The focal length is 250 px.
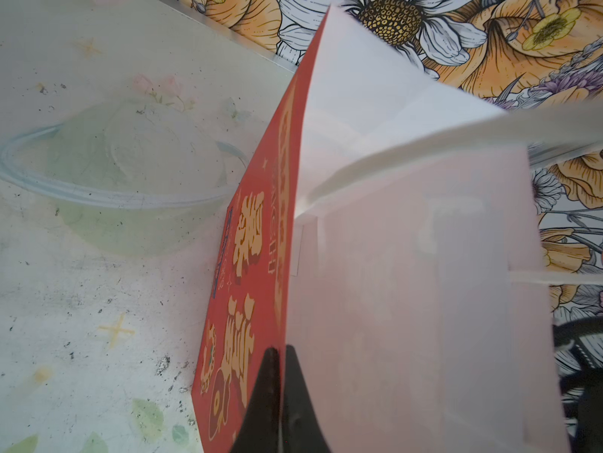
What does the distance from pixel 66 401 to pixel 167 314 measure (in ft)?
0.349

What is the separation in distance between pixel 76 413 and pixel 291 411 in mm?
291

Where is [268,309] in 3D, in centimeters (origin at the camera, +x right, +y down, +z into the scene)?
(-1.3, 3.0, 9.9)

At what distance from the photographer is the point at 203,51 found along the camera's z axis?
0.379 metres

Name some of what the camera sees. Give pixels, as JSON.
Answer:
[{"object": "paper bag", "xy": [398, 275]}]

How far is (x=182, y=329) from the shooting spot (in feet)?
0.941

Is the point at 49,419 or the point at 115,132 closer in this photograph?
the point at 49,419

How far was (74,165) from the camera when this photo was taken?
26.3 cm

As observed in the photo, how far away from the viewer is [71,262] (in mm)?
245

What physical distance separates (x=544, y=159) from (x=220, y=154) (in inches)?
32.28

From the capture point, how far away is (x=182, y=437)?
0.876 ft

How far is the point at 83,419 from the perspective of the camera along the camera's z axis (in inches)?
9.02

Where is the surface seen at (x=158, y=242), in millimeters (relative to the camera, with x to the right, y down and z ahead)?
(-173, 18, 292)

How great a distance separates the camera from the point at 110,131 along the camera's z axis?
0.947 ft

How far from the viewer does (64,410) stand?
22.3 centimetres

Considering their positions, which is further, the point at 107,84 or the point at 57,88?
the point at 107,84

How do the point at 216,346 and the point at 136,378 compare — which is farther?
the point at 136,378

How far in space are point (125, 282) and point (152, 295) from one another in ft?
0.102
